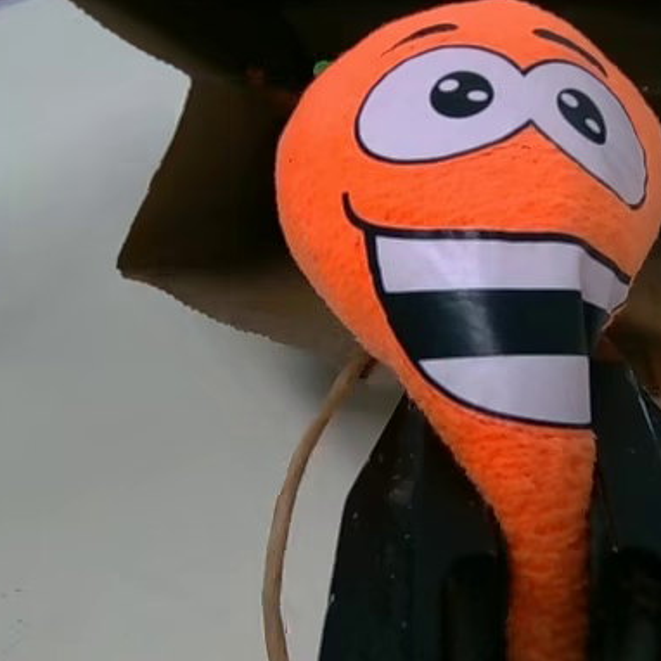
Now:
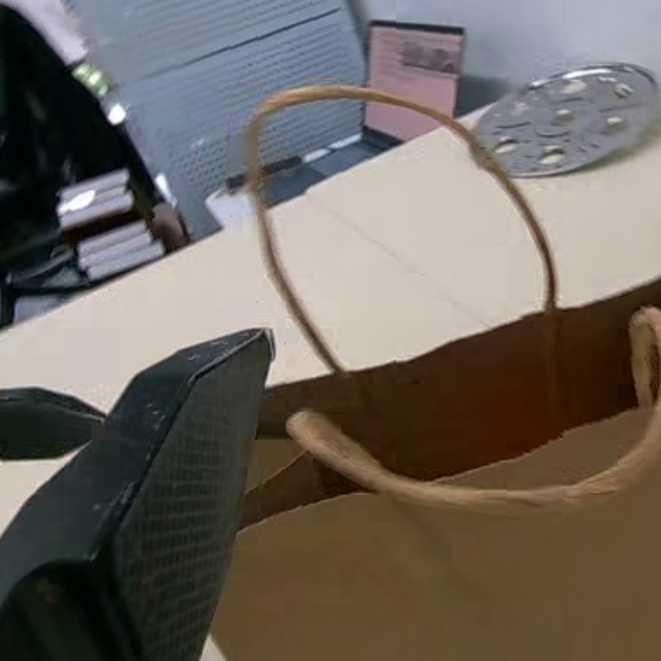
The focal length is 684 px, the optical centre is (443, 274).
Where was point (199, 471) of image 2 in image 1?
on the gripper
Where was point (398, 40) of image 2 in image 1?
out of view
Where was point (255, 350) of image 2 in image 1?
on the gripper
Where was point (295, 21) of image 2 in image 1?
out of view
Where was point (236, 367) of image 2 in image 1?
on the gripper
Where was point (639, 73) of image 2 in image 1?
out of view
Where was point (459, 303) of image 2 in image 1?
hidden
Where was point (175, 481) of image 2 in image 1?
on the gripper
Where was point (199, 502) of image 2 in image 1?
on the gripper
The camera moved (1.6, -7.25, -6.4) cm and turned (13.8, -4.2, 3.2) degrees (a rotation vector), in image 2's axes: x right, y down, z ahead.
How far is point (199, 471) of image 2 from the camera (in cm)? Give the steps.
Same point in image 1: it moves with the camera, so can't triangulate
Depth: about 7.4 cm
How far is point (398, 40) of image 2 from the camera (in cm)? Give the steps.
Same point in image 1: out of view, so can't triangulate
Depth: about 106.1 cm
